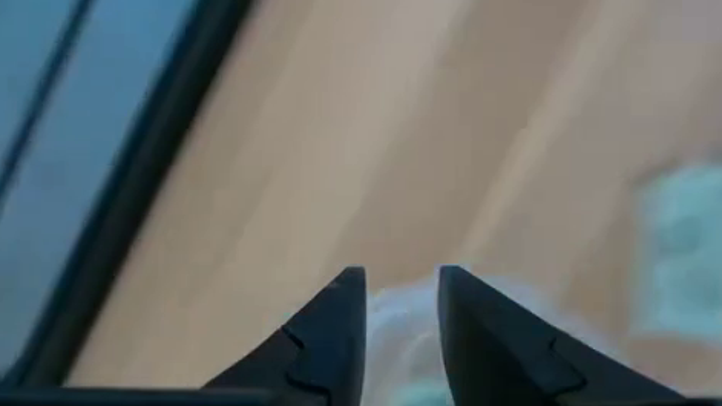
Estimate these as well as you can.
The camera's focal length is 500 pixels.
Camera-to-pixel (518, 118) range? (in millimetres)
204 mm

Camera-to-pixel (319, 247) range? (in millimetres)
222 mm

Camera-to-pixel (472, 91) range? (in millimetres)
211 mm

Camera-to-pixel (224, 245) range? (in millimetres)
236 mm

